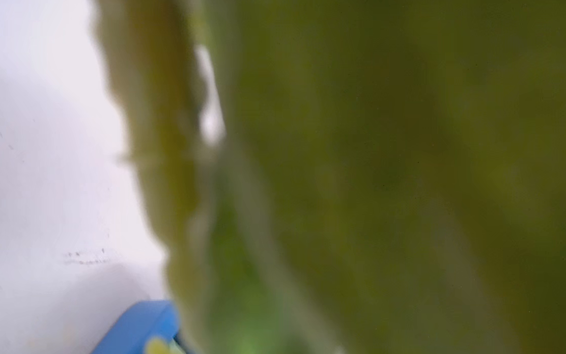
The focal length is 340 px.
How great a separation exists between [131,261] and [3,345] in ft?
0.320

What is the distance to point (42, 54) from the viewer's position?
259 mm

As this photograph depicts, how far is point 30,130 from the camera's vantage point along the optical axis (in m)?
0.236

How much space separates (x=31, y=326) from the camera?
20.4 cm

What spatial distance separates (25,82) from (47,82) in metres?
0.017

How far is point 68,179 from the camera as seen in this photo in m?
0.249

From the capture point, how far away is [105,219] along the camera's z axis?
266 millimetres

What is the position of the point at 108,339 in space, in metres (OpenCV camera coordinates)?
(-0.124, 0.108, 0.233)

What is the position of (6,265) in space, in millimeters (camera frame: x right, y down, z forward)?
(-174, 52, 201)

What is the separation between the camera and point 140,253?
0.937ft

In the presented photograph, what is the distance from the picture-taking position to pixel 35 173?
0.230m

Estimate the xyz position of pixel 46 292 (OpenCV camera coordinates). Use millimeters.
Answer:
(-158, 72, 216)

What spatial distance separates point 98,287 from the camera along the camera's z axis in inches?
9.70

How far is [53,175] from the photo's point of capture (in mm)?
240
